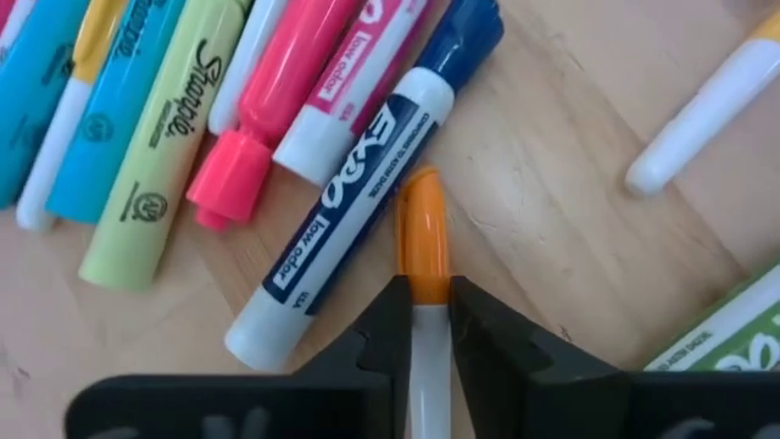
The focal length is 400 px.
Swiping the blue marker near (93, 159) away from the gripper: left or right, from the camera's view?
left
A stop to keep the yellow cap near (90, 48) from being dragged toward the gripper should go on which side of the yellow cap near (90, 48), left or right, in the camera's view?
right
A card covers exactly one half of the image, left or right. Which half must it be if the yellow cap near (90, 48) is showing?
right
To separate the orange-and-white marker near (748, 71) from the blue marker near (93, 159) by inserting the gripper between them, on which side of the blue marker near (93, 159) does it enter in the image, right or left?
right
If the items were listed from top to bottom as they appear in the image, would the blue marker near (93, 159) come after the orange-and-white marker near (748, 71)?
yes
